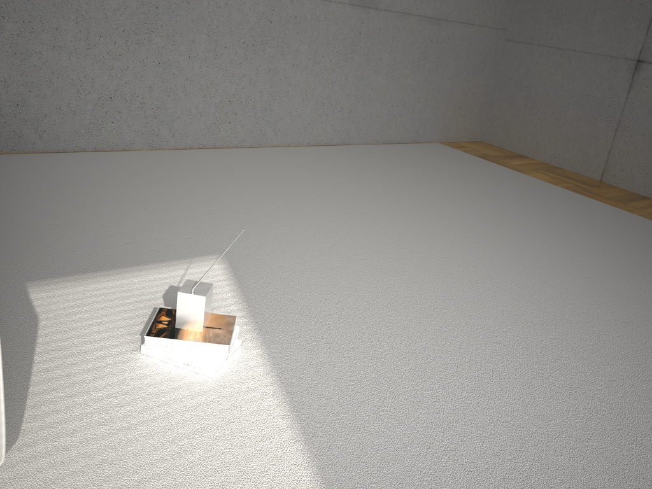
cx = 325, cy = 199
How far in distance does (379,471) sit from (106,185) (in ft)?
7.73

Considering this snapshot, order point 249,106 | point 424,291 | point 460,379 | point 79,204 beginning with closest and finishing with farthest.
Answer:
point 460,379 < point 424,291 < point 79,204 < point 249,106

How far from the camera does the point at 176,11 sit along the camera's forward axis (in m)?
3.80

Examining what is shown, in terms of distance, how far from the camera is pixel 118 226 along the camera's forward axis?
2708mm

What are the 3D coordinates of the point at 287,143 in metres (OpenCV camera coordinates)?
(-0.32, -0.47, 4.70)

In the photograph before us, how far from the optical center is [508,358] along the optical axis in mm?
2098

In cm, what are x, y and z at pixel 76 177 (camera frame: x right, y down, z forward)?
(-145, -12, 326)

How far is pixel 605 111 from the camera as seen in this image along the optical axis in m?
5.09

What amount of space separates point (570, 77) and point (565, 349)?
3.83 m

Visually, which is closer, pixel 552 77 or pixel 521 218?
pixel 521 218

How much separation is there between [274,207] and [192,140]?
4.11 ft

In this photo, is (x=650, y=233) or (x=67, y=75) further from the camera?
(x=650, y=233)

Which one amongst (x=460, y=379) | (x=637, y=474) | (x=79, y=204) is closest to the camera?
(x=637, y=474)

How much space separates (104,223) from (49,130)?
1255mm

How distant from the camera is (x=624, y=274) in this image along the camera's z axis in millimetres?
3072

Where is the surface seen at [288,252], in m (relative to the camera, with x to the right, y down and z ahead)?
(-0.18, 0.25, 2.70)

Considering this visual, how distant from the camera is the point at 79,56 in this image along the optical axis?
3.55 metres

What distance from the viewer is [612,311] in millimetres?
2602

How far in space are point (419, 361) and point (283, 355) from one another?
49 centimetres

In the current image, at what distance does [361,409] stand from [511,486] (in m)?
0.46

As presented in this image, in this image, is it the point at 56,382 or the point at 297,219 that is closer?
the point at 56,382

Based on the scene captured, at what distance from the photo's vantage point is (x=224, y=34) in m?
4.05

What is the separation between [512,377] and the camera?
6.51 feet
